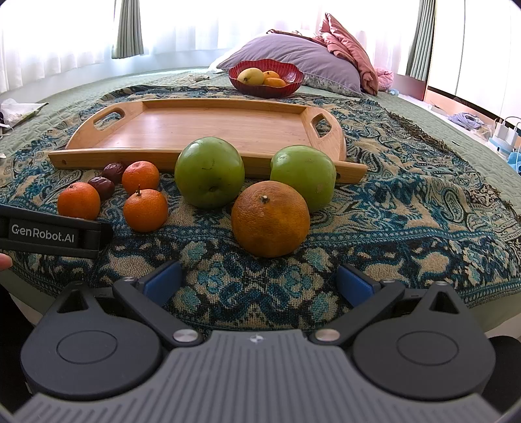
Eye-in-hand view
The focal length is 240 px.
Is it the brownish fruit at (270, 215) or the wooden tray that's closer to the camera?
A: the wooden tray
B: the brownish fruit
B
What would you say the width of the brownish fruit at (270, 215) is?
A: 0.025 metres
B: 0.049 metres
B
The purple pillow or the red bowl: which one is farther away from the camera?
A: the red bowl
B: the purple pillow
B
